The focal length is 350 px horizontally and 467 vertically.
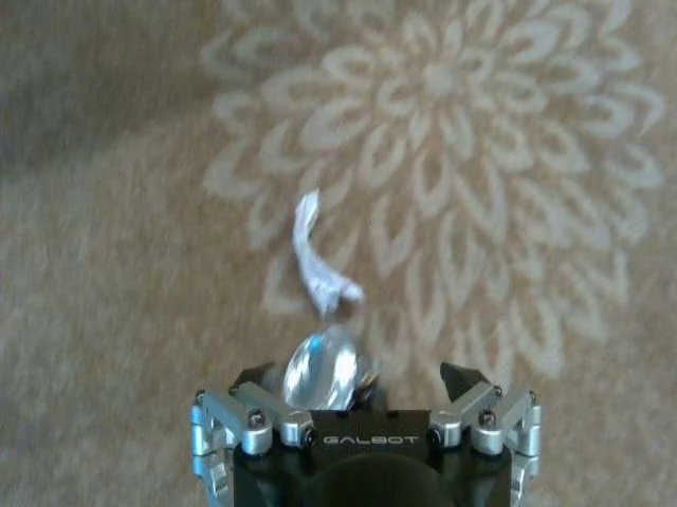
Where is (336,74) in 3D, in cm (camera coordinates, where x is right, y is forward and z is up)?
(-0.6, 35.3, 14.2)

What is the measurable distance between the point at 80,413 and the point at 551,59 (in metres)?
0.505

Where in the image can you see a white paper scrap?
[317,265]

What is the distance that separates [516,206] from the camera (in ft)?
1.050

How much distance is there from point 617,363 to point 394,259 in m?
0.196

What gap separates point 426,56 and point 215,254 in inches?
10.31

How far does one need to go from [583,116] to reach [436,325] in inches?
9.16

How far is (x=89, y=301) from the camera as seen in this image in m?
0.282

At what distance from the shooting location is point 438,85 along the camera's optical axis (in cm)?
35.4

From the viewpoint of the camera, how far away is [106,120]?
328 millimetres

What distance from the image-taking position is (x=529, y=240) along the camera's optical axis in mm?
311

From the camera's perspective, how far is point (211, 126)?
332 millimetres

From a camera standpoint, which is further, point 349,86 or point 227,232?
point 349,86

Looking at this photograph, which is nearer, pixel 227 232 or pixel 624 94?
pixel 227 232

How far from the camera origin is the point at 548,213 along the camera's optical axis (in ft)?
1.047

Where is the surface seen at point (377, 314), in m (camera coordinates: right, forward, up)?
(0.029, 0.290, -0.036)

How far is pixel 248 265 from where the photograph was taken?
11.66 inches
